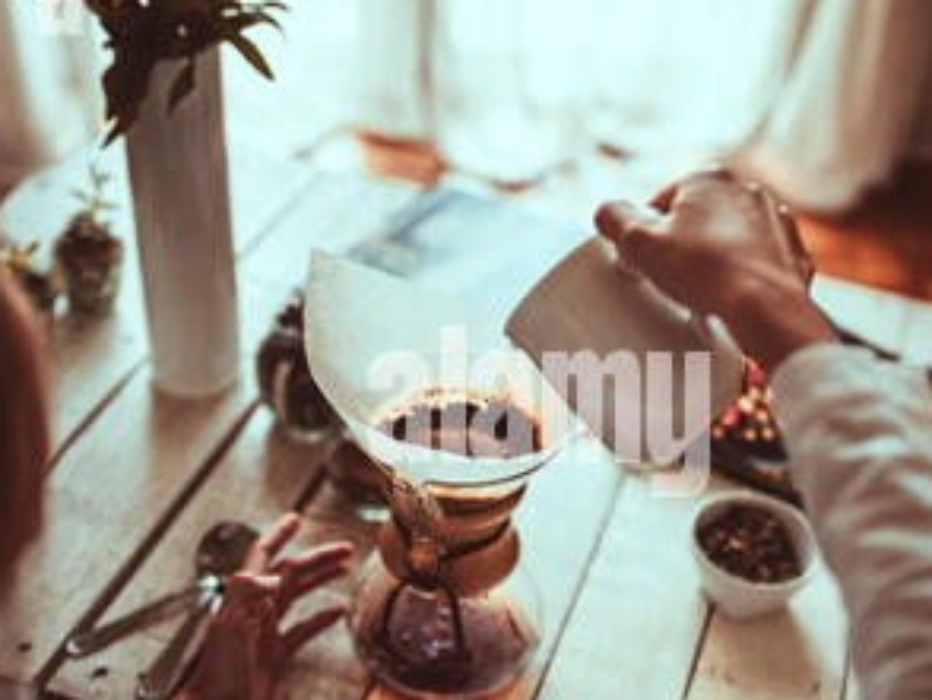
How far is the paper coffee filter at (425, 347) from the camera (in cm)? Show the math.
Opposite edges: (316, 251), (503, 484)
Actual size ≈ 22.6 cm
Size in pixels = √((503 − 316)² + (484 − 251)²) = 299 px
Focal length ≈ 1110 px
Depth = focal length × actual size / size in pixels = 1110 × 22.6 / 299 = 83.9 cm
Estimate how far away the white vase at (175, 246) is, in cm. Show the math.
Opposite edges: (170, 62), (194, 399)
Actual size ≈ 30.8 cm
Size in pixels = √((194 − 170)² + (399 − 62)²) = 338 px
Depth = focal length × actual size / size in pixels = 1110 × 30.8 / 338 = 101.1 cm
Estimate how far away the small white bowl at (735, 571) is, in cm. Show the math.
Opposite edges: (753, 493), (753, 618)
Actual size ≈ 10.5 cm
Size in pixels = 618 − 493 = 125 px
Depth = focal length × actual size / size in pixels = 1110 × 10.5 / 125 = 93.2 cm
